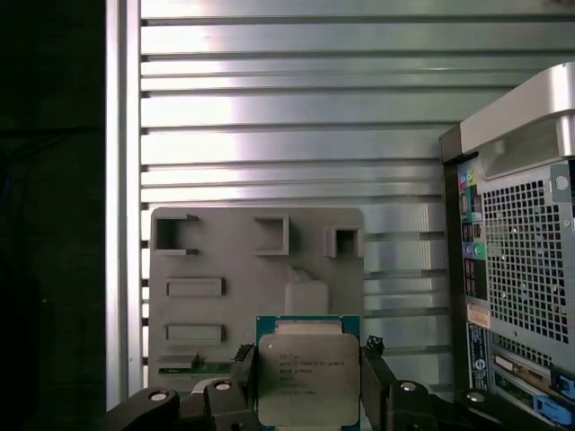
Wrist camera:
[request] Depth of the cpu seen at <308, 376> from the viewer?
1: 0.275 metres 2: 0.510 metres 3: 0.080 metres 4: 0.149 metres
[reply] 4: 0.149 metres
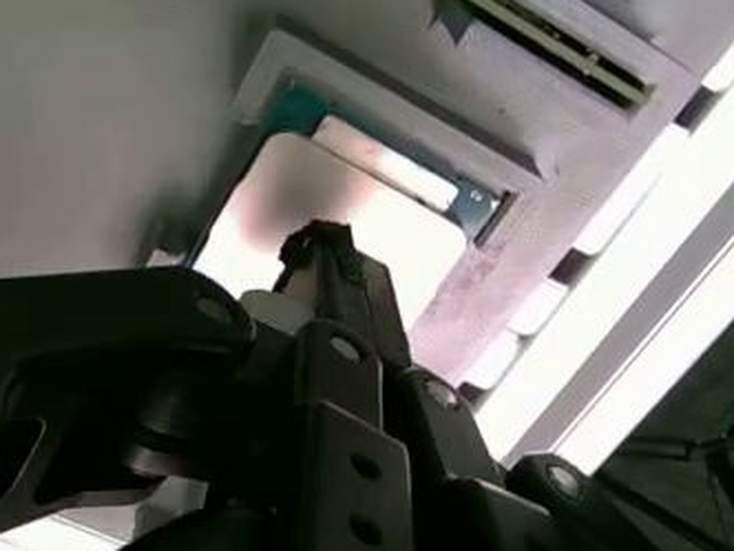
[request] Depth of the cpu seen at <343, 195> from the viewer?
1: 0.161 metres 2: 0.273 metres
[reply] 1: 0.161 metres
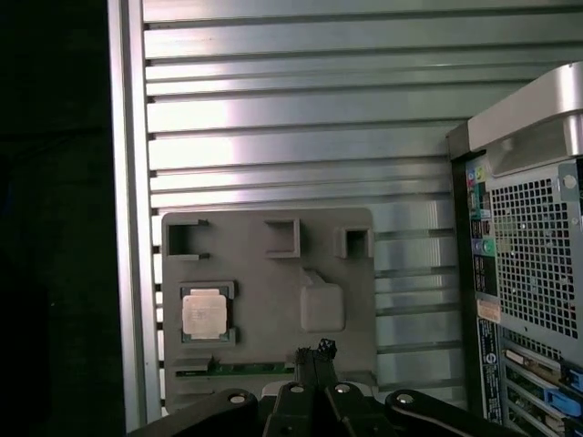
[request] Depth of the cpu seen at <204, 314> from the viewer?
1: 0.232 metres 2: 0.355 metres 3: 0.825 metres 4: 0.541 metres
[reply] 2: 0.355 metres
